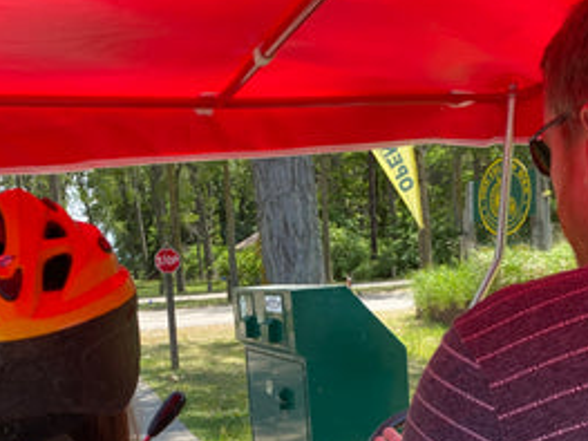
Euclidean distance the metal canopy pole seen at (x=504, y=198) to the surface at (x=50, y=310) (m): 1.09
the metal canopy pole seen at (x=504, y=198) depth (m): 2.25
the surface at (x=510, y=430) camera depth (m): 1.38
